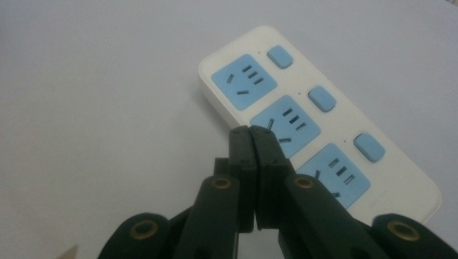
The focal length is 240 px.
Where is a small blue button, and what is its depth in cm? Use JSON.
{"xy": [279, 55], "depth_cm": 16.7}
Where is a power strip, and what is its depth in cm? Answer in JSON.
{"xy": [266, 89], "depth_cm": 15.9}
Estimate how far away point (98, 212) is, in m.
0.158
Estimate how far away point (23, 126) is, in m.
0.178
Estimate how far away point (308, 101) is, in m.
0.157
